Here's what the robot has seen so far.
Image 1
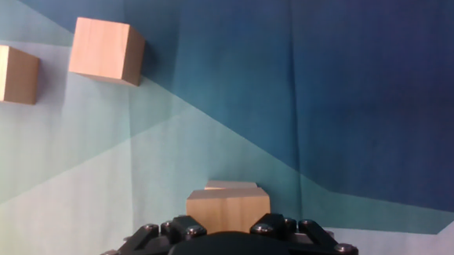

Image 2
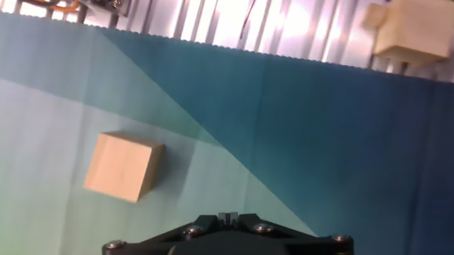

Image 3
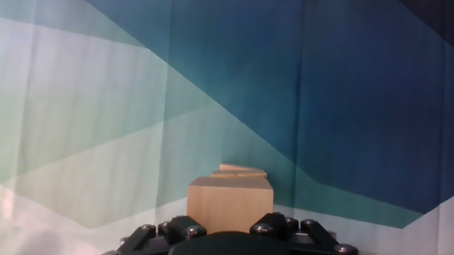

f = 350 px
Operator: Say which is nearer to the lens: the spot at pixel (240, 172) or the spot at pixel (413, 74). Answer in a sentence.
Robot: The spot at pixel (240, 172) is in front.
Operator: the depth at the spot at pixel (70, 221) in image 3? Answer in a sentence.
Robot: The depth is 54.1 cm.
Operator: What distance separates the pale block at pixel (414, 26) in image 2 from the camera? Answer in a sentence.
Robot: That's 37.3 cm.
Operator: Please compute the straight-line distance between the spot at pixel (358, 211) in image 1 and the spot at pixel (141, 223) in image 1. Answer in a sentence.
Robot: It comes to 26.3 cm.
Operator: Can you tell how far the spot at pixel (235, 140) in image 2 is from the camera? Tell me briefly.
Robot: Maybe 43.8 cm.
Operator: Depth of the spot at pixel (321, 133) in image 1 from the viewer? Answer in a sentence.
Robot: The camera is 43.3 cm from the spot at pixel (321, 133) in image 1.
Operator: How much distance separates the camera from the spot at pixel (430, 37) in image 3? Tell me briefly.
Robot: 54.6 cm, roughly.
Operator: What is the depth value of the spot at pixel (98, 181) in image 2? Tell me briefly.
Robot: About 38.5 cm from the camera.
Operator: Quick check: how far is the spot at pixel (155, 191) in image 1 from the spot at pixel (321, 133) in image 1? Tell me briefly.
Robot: Just about 21.6 cm.
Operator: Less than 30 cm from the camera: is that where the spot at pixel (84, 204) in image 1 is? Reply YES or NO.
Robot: NO
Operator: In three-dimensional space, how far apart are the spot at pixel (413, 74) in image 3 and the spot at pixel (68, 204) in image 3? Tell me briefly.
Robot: Just about 56.2 cm.
